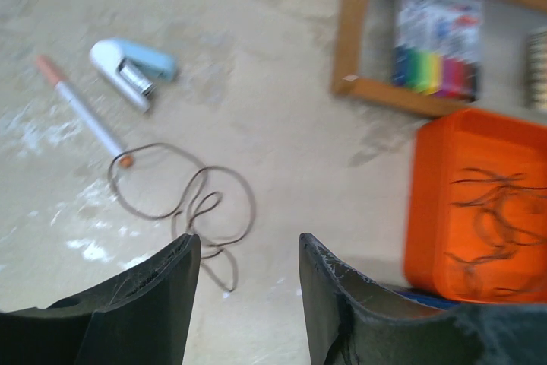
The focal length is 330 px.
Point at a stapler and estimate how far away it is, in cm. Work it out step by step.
Pixel: (129, 62)
Endpoints: (114, 85), (149, 47)
Size in pixels = √((149 - 114)² + (85 - 47)²) = 52 px
Actual size ≈ 4.7 cm
Distance from the camera = focal length · actual size / size in pixels = 330 · 4.7 / 52 = 29.8 cm
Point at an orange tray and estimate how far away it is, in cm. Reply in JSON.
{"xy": [494, 249], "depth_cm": 36.9}
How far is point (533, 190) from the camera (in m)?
0.389
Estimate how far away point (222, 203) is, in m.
0.316
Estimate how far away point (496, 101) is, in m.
0.387
